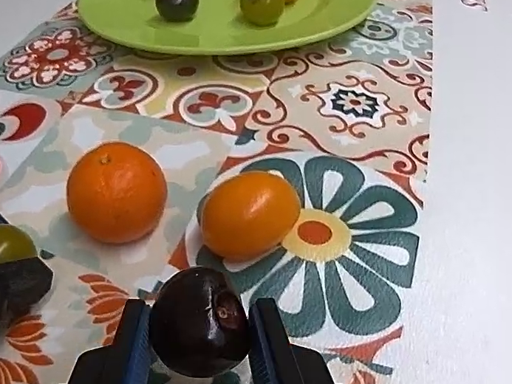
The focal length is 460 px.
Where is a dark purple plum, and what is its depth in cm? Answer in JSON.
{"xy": [202, 321], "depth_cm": 10.5}
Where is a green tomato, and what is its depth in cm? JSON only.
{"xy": [1, 246], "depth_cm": 15.2}
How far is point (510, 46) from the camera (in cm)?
26.3
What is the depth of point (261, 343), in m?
0.10
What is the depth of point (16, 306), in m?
0.15
